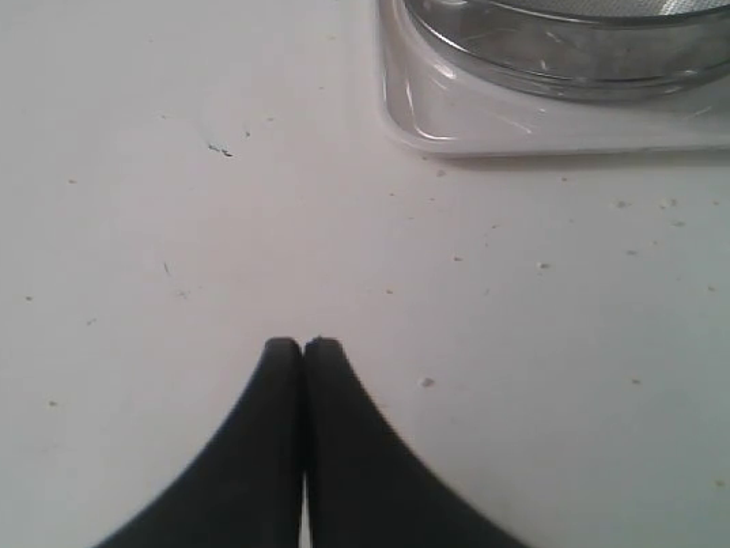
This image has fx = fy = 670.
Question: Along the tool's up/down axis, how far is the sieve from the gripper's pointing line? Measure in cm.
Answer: 4.2 cm up.

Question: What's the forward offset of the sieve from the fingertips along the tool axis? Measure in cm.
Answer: 18.9 cm.

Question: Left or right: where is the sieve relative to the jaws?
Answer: Right.

